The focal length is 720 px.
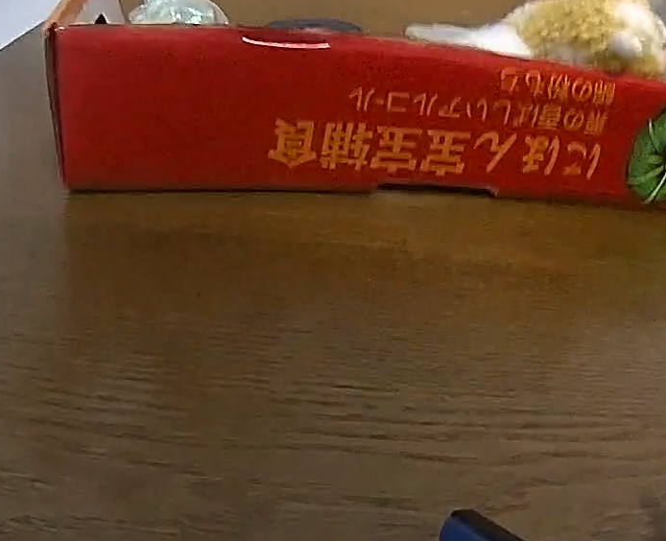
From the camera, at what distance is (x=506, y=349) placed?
237 millimetres

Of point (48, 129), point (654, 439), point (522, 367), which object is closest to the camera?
point (654, 439)

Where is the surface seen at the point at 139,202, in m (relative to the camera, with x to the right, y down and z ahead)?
(-0.080, -0.029, 0.292)

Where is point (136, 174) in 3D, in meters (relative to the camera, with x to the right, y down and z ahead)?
(-0.078, -0.040, 0.280)

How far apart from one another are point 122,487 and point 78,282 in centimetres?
9.5

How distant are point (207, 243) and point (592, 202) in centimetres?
18.8

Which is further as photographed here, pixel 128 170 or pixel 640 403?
pixel 128 170

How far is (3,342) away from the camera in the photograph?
21.0cm

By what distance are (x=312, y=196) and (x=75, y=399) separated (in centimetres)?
14.7

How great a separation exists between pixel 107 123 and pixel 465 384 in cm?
16.3

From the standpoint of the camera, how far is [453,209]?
313 millimetres

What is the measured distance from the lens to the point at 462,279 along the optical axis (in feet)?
0.884

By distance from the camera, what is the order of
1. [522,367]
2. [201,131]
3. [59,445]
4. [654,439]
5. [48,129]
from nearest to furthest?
1. [59,445]
2. [654,439]
3. [522,367]
4. [201,131]
5. [48,129]

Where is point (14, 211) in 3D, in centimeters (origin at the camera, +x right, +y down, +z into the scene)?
(-13.2, -2.7, 27.9)

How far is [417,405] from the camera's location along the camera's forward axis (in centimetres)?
20.8

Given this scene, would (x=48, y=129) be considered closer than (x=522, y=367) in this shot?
No

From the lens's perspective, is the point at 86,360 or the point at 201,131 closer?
the point at 86,360

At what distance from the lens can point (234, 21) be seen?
463 millimetres

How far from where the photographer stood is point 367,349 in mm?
228

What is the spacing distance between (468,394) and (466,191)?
13.8cm

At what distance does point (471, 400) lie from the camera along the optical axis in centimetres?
21.4

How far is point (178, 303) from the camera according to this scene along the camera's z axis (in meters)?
0.236

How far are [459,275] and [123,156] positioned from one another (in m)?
0.138
